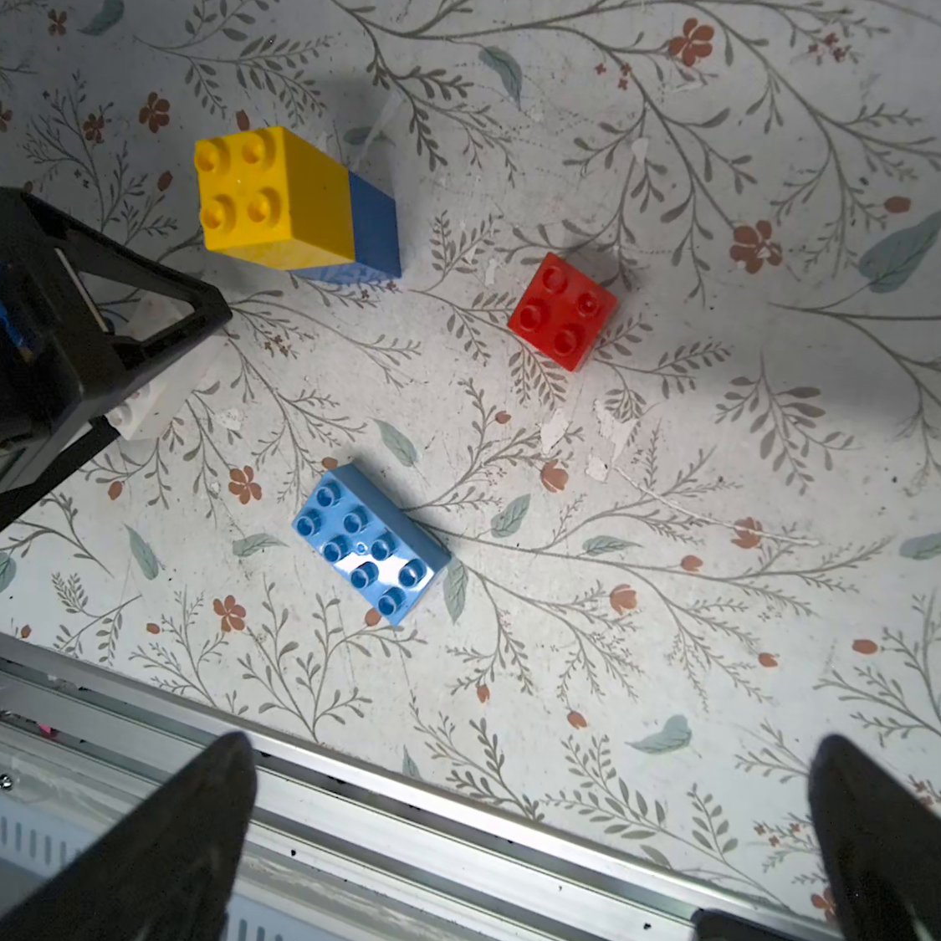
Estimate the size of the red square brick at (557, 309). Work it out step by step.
Physical span: about 3.2 cm
Edge pixels: (527, 288), (597, 337)
Span in pixels = sqrt((597 - 527)^2 + (337 - 288)^2) = 85 px
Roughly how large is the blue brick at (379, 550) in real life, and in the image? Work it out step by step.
Physical span: about 6.2 cm
Edge pixels: (314, 489), (423, 591)
Span in pixels = sqrt((423 - 314)^2 + (591 - 489)^2) = 149 px
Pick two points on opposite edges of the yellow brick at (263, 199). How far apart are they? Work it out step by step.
Physical span: about 4.8 cm
Edge pixels: (200, 206), (348, 191)
Span in pixels = sqrt((348 - 200)^2 + (206 - 191)^2) = 149 px
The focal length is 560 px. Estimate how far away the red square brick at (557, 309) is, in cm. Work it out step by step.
Depth = focal length * physical span / span in pixels = 560 * 3.2 / 85 = 21.1 cm
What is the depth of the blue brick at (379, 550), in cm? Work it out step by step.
Depth = focal length * physical span / span in pixels = 560 * 6.2 / 149 = 23.3 cm
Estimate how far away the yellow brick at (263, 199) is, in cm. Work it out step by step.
Depth = focal length * physical span / span in pixels = 560 * 4.8 / 149 = 18.0 cm
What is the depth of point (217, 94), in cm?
25.7
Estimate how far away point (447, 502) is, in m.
0.25
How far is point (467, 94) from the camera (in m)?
0.23
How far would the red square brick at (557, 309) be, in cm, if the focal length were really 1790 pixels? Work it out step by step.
Depth = focal length * physical span / span in pixels = 1790 * 3.2 / 85 = 67.4 cm
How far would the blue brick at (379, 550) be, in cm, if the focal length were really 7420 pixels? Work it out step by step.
Depth = focal length * physical span / span in pixels = 7420 * 6.2 / 149 = 308.8 cm
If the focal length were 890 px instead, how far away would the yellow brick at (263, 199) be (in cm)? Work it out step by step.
Depth = focal length * physical span / span in pixels = 890 * 4.8 / 149 = 28.7 cm
